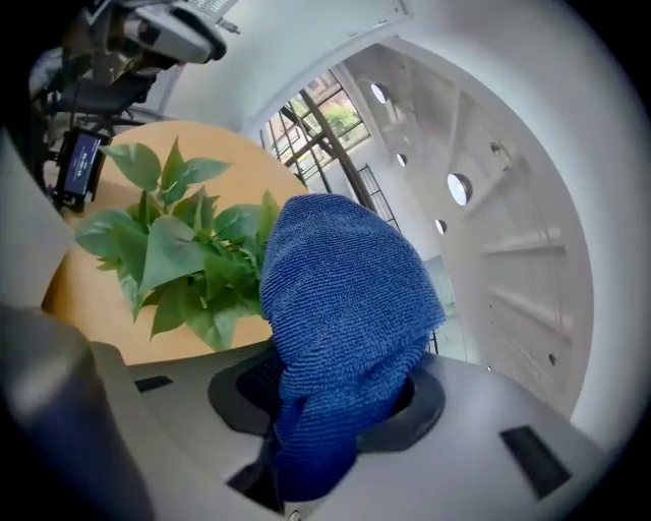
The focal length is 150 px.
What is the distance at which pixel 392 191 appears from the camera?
6.115 m

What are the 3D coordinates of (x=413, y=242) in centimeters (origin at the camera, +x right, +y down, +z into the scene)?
(354.8, -74.2, 577.3)

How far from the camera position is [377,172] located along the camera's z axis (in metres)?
6.316

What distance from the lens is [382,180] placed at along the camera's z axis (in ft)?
20.516

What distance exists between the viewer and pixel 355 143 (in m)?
5.544

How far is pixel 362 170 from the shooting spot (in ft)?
21.776

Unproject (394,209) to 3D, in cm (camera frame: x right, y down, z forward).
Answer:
(291.2, -222.3, 612.8)

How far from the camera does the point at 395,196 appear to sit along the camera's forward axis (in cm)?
606.9

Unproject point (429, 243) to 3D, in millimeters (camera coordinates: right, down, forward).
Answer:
(4118, -686, 5460)

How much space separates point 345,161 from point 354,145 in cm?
631.7

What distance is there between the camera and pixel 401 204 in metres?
5.967

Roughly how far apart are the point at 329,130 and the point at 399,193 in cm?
608.4

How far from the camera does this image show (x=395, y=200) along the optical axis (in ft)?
19.978

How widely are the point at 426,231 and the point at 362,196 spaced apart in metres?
6.018

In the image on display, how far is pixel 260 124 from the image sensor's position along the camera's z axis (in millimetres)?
1347
